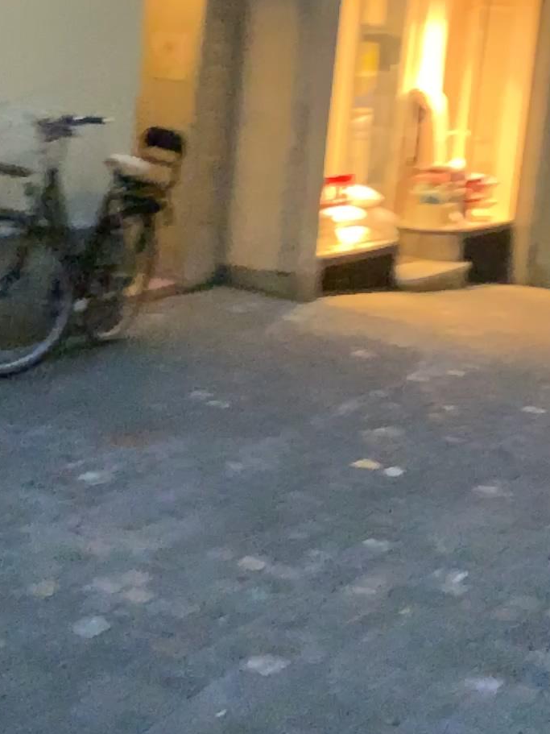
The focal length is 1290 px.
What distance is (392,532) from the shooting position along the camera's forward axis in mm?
4022

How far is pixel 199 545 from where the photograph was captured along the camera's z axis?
3744mm

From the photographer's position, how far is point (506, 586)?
363 cm

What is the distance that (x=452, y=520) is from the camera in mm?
4190

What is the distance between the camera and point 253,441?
488 centimetres

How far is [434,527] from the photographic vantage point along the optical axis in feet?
13.5

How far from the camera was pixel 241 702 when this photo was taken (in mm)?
2816
